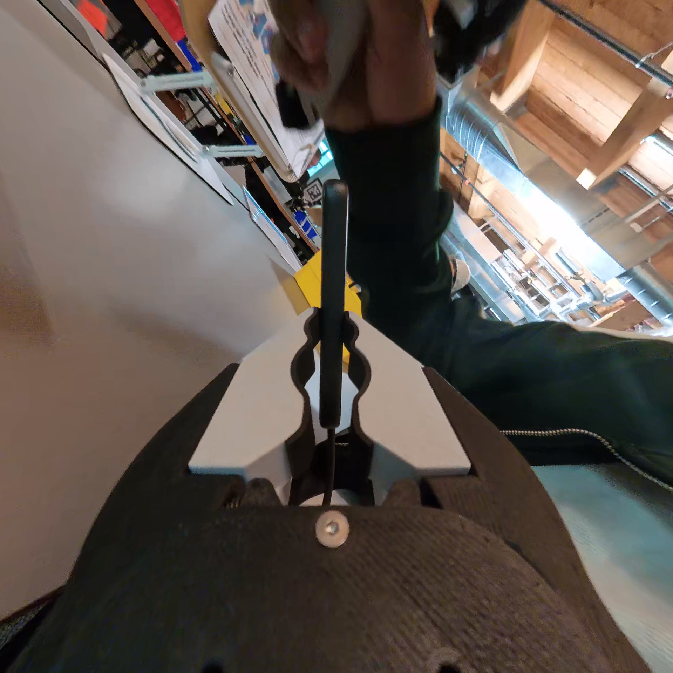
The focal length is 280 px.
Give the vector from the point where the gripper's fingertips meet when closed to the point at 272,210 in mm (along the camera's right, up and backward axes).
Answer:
(-626, 1216, -2597)

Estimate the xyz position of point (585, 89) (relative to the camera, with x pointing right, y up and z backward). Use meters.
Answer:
(2.201, 2.185, -2.495)

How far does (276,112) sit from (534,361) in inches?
21.07

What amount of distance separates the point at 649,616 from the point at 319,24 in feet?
1.25

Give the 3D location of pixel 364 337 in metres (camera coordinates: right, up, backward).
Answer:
(0.011, 0.000, -0.109)

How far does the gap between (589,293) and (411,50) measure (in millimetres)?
3444

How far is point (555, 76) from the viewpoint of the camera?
8.699 ft

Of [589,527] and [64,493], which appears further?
[589,527]

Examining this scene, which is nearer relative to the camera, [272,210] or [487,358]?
[487,358]

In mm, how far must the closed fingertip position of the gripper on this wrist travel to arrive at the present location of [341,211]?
51

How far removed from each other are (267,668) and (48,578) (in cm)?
8.8

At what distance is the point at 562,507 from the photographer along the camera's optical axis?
247 mm

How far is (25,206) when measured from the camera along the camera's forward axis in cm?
14.7

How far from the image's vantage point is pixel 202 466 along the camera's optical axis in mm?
64

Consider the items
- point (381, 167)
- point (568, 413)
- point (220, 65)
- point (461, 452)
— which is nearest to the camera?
point (461, 452)

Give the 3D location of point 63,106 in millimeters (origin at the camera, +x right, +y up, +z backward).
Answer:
(-230, 194, -238)

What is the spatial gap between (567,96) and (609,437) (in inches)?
153.03

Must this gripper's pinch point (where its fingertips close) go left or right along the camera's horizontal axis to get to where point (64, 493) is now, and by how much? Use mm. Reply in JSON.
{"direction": "left", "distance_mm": 90}

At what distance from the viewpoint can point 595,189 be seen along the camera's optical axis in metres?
2.78

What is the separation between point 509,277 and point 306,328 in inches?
206.00

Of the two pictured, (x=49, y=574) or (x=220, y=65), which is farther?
(x=220, y=65)

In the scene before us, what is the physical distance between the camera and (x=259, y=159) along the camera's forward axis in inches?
123.20

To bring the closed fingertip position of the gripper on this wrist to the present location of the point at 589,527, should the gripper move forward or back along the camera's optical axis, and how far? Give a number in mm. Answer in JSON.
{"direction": "forward", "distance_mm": 69}

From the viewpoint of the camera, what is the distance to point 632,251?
221.5 cm

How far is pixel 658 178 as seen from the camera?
241.6 centimetres

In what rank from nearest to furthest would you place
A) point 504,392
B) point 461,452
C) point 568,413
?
point 461,452
point 568,413
point 504,392

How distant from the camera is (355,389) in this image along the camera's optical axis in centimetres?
56.3
